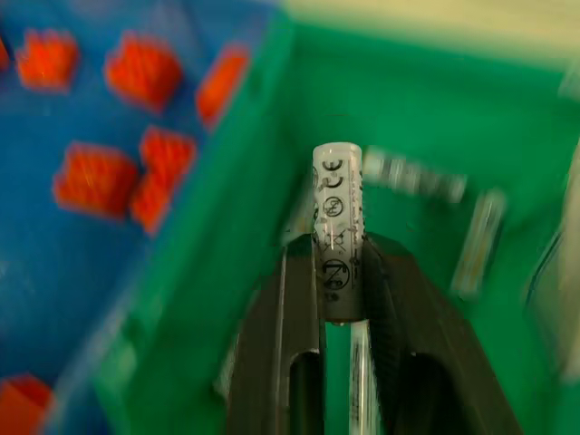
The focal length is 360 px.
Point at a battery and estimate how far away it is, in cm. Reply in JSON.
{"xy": [337, 174], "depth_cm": 9.8}
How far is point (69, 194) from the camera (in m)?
0.198
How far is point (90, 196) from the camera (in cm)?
19.2
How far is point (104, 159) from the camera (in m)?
0.199
